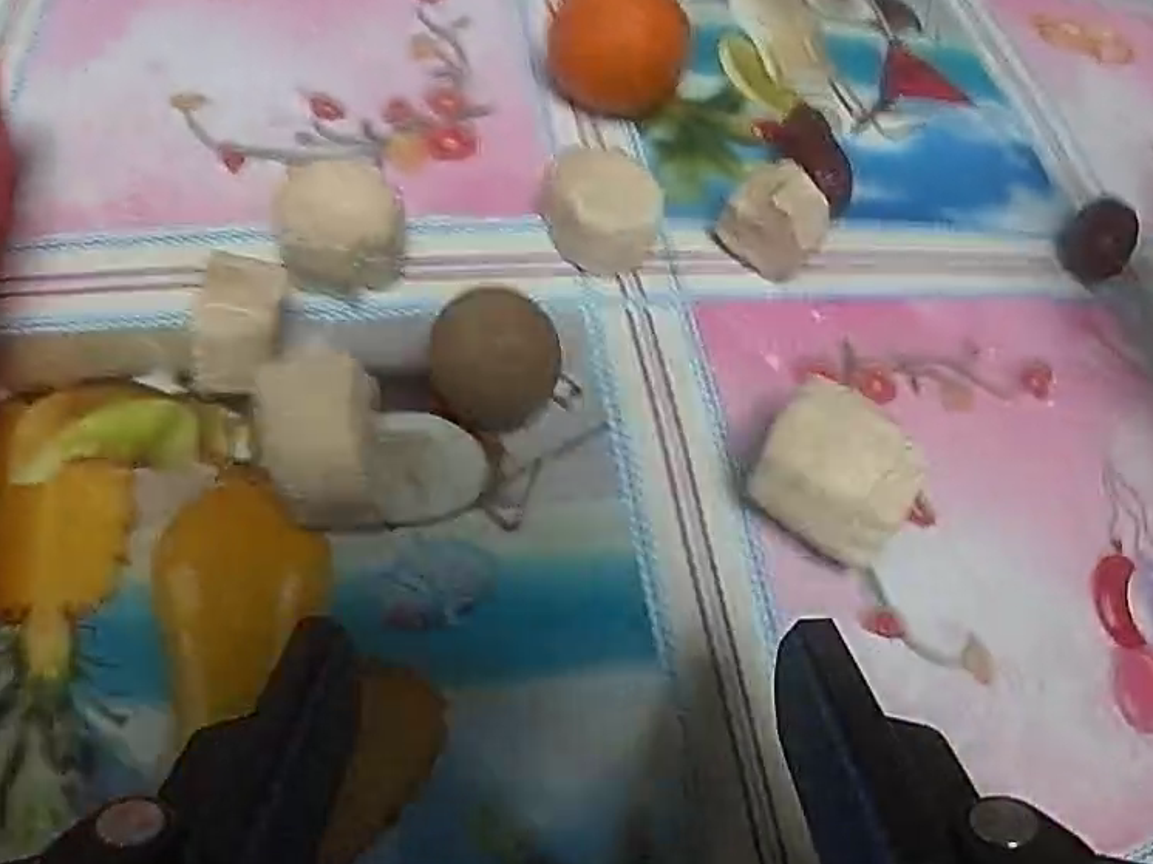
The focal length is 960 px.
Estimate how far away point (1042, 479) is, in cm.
18.3
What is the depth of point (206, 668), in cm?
13.4
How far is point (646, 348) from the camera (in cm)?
18.2
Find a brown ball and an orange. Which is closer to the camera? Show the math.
Brown ball: at (496, 345), depth ~ 15.8 cm
Orange: at (617, 53), depth ~ 19.9 cm
Comparison: 15.8 < 19.9
Answer: brown ball
